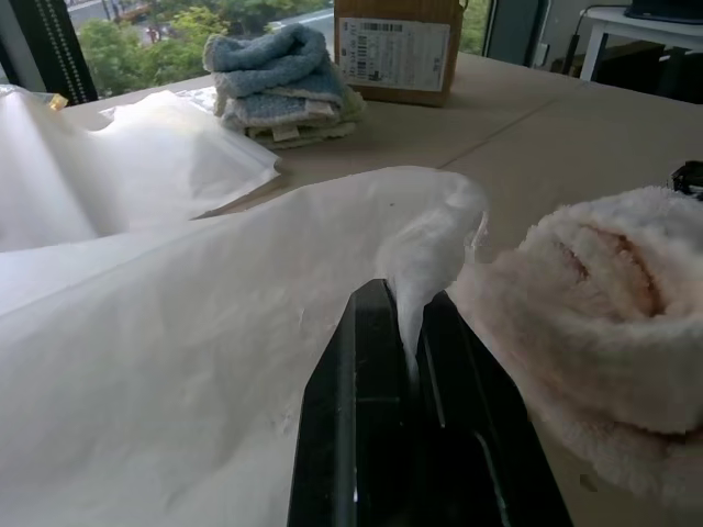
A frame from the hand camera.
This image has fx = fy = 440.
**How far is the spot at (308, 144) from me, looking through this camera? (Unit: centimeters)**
42.1 centimeters.

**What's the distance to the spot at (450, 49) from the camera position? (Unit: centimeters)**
46.6 centimeters.

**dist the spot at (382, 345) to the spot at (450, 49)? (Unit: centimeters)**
48.3 centimeters.

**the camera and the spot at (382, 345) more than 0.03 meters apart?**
Yes.

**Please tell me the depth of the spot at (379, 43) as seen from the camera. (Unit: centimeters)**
47.8 centimeters.

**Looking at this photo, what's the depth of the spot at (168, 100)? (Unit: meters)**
0.454 meters.

